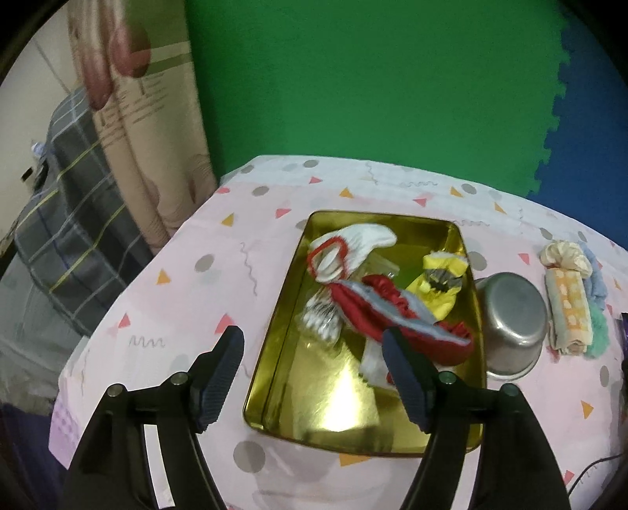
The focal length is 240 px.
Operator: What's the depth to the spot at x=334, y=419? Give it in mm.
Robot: The depth is 173 millimetres.
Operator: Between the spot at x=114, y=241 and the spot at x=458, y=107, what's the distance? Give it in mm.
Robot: 880 millimetres or so.
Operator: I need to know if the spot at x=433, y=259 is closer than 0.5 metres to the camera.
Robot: Yes.
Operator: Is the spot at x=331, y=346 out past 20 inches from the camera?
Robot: No.
